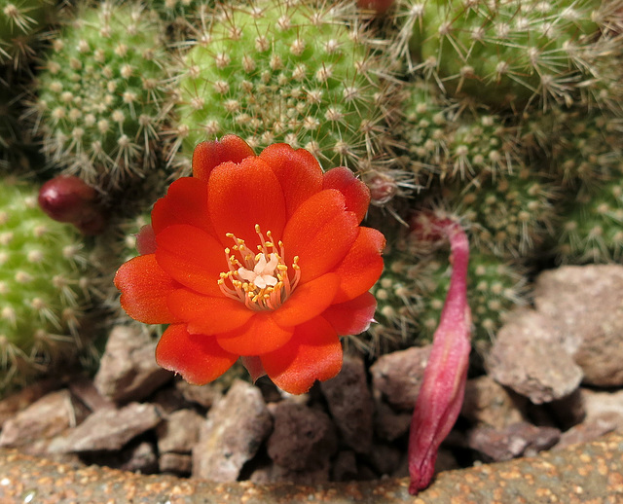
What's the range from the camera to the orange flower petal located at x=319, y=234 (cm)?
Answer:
11.0 cm.
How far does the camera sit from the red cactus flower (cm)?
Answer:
11.5 cm.
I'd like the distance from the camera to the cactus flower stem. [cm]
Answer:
13.0 cm.
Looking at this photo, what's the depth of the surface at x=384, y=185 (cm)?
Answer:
12.9 cm.
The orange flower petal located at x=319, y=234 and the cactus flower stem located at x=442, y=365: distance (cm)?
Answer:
3.6 cm.
